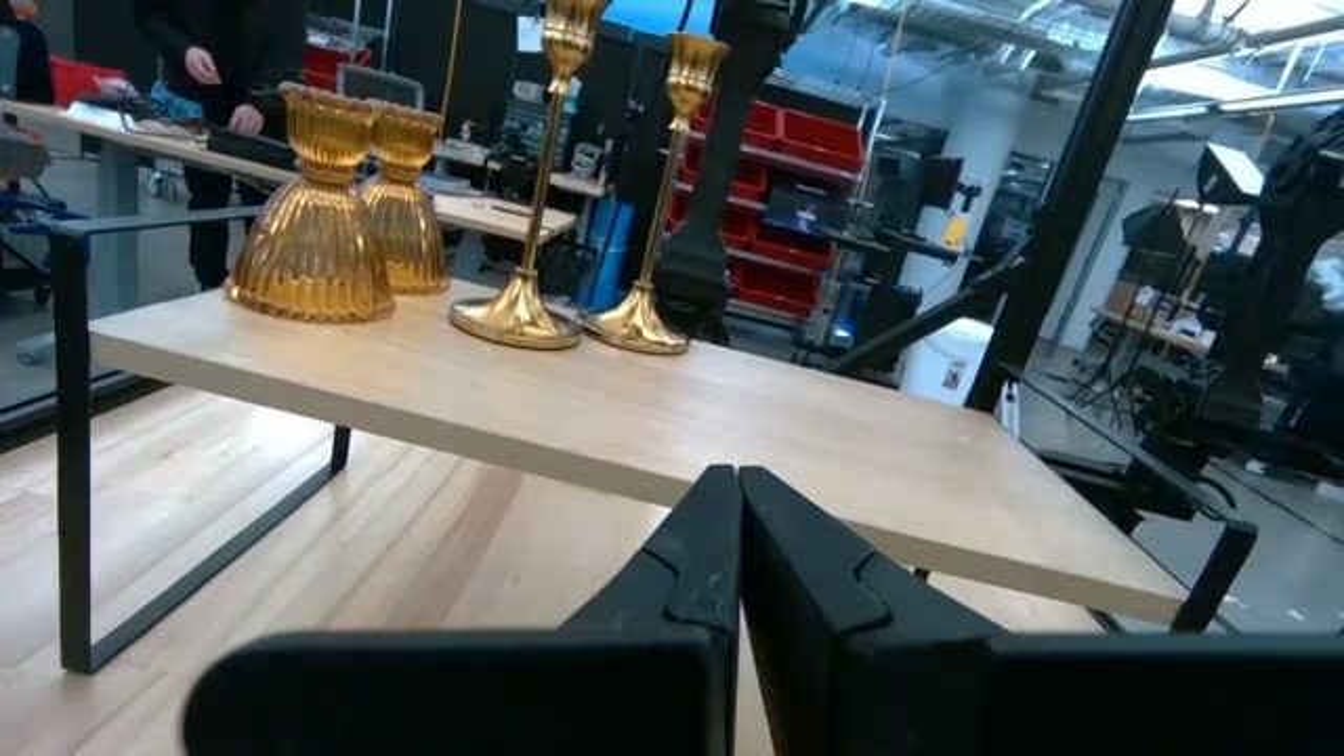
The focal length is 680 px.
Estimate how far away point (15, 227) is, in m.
2.557
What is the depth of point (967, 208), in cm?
407.4
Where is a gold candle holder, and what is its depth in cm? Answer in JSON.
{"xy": [309, 274], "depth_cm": 28.8}
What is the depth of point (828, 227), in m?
4.609
